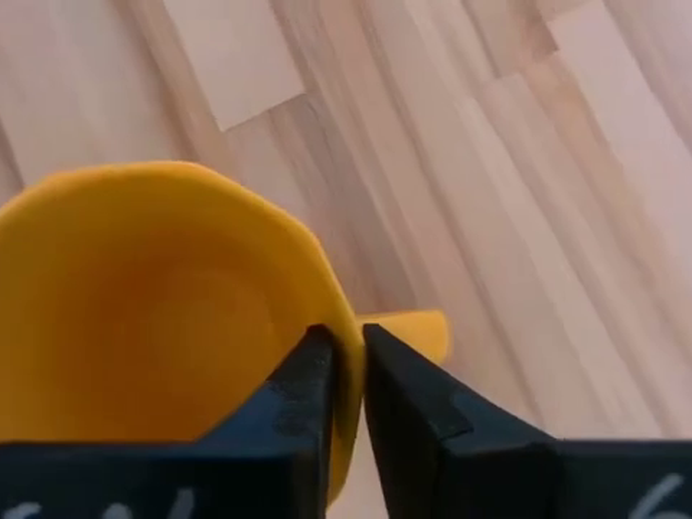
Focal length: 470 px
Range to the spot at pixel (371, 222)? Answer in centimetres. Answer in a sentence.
In camera coordinates, the spot at pixel (371, 222) has a depth of 19.2 centimeters.

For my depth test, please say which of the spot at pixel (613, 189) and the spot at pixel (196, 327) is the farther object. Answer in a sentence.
Seen from the camera, of the spot at pixel (613, 189) and the spot at pixel (196, 327) the further one is the spot at pixel (613, 189).

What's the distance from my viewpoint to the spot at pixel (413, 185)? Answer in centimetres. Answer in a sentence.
The spot at pixel (413, 185) sits 19.2 centimeters from the camera.

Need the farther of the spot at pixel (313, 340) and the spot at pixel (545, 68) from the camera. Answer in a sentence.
Of the spot at pixel (313, 340) and the spot at pixel (545, 68), the one sitting further away is the spot at pixel (545, 68).

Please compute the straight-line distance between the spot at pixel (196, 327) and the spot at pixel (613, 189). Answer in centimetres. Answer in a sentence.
The straight-line distance between the spot at pixel (196, 327) and the spot at pixel (613, 189) is 16.2 centimeters.

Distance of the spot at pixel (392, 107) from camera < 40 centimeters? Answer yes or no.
Yes

